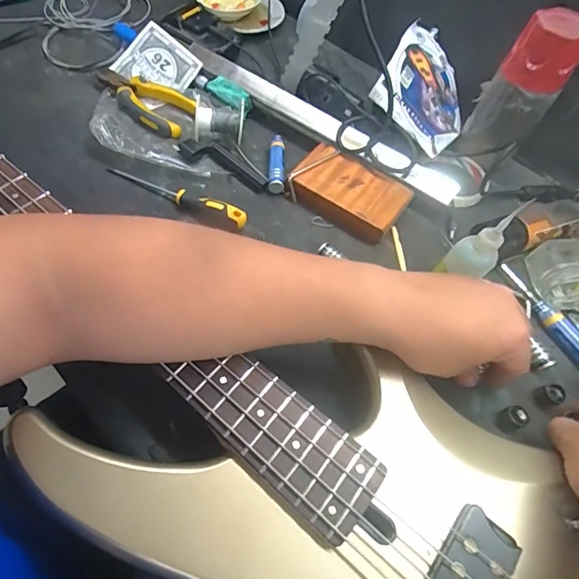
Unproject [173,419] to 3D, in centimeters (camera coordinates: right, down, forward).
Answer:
(-9.7, 10.7, 35.3)

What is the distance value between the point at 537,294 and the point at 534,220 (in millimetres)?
102

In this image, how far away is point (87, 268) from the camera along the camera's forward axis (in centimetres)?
25.7

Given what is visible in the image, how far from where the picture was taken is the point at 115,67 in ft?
1.874

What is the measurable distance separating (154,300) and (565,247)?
0.415 metres

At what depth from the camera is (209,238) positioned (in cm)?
31.5

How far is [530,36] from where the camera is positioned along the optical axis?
19.02 inches

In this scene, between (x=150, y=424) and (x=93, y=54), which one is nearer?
(x=150, y=424)

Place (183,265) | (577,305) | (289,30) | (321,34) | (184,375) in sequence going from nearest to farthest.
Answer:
(183,265), (184,375), (577,305), (321,34), (289,30)

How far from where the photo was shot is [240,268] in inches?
11.89

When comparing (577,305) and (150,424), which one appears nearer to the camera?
(150,424)

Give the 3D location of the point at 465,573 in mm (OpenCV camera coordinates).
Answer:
(106, 177, 295)

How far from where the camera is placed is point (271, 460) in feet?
0.989

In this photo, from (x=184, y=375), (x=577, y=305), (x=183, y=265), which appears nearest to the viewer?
(x=183, y=265)

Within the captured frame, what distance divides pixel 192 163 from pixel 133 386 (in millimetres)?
272

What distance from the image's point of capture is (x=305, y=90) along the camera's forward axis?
567 mm

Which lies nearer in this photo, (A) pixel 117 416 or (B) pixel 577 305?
(A) pixel 117 416

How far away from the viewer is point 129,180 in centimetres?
48.7

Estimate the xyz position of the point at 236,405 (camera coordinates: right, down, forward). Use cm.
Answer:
(-4.1, 8.4, 31.7)

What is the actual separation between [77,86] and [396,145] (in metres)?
0.420

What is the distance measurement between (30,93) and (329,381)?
519 mm

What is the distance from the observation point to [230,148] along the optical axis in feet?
1.750

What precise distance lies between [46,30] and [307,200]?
484 mm
